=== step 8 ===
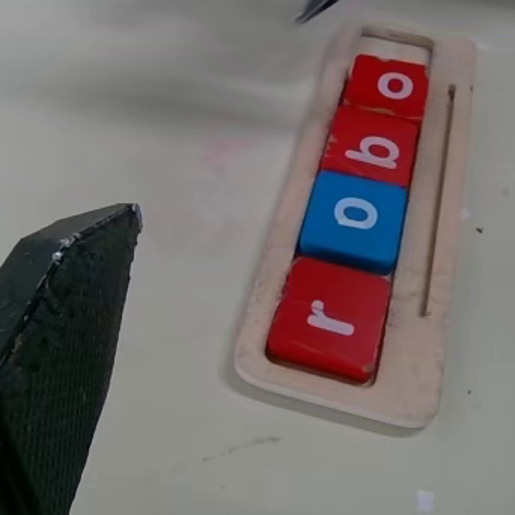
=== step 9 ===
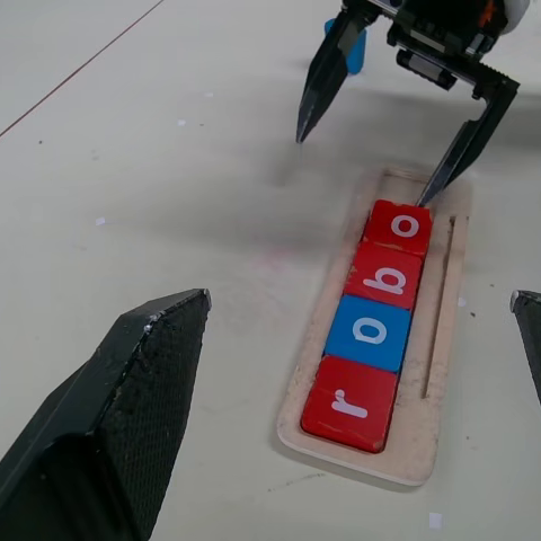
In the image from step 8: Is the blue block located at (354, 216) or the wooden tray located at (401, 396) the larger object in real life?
the wooden tray
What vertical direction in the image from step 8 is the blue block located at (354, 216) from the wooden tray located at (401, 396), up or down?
up
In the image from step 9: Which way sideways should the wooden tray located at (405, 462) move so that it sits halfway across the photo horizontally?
left
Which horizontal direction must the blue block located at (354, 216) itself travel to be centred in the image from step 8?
left
